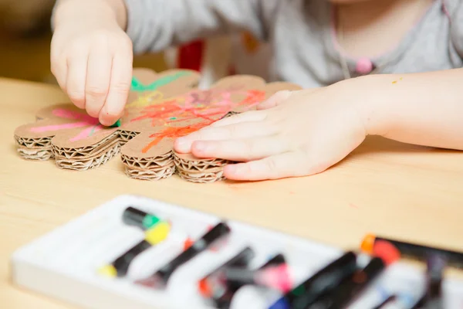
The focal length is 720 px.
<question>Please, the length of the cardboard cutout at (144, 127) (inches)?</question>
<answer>8.8 inches.</answer>
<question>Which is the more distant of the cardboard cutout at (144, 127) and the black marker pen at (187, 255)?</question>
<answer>The cardboard cutout.</answer>
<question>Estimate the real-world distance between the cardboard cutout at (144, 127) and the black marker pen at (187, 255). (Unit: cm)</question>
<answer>17.4 centimeters.</answer>
